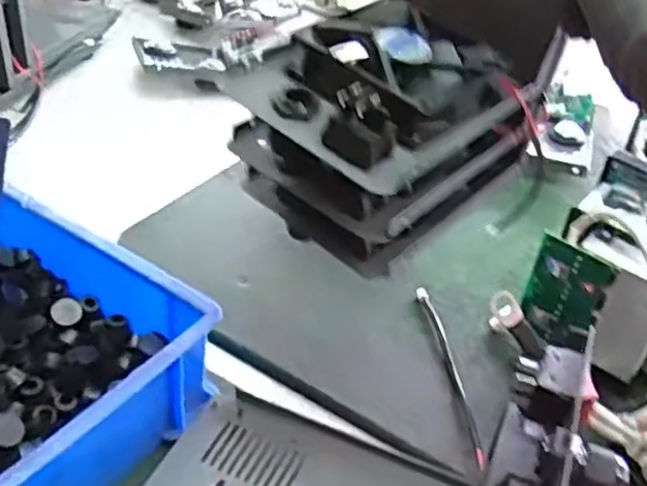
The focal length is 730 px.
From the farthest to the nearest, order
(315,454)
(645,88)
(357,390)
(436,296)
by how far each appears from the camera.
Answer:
(436,296) → (357,390) → (315,454) → (645,88)

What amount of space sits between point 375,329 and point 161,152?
1.130ft

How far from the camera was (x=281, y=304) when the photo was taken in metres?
0.570

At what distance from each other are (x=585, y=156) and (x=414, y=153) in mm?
487

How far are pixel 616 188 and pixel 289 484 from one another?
29.9cm

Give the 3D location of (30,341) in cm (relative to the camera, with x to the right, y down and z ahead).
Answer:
(-18.9, 6.4, 48.3)

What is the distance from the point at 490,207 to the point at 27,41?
536mm

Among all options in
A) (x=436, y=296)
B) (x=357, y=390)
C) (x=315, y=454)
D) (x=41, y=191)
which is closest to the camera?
(x=315, y=454)

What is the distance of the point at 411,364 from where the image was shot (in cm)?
53.6

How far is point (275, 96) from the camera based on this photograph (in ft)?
1.221

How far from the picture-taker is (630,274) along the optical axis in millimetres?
442

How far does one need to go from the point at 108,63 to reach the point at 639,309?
698 millimetres

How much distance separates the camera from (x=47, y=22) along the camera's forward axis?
96.4cm

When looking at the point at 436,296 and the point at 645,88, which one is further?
the point at 436,296

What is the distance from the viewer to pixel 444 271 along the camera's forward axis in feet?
2.047

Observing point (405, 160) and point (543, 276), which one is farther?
point (543, 276)

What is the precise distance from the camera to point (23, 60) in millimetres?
814

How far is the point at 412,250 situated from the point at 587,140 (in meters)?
0.458

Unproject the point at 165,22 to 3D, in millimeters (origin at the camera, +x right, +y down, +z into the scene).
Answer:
(-211, -297, 996)

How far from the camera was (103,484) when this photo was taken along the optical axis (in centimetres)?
42.8

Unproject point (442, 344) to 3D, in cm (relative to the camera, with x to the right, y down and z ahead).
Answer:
(9.1, 7.7, 55.0)

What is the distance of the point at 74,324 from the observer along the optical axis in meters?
0.489

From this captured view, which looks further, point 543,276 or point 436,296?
point 436,296
